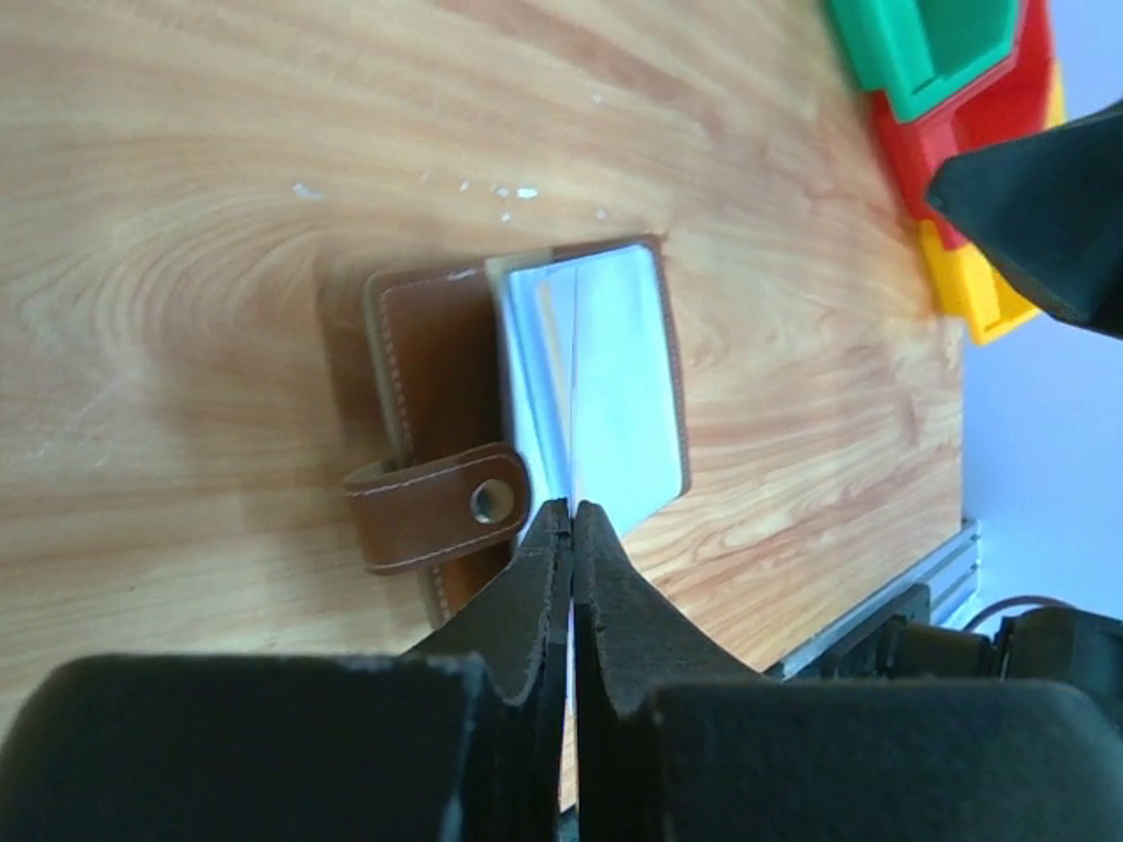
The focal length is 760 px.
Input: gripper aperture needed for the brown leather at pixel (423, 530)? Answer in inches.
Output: 1.0 in.
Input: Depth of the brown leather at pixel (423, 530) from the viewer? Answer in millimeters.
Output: 181 mm.
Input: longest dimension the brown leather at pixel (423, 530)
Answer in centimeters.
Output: 4.2 cm.
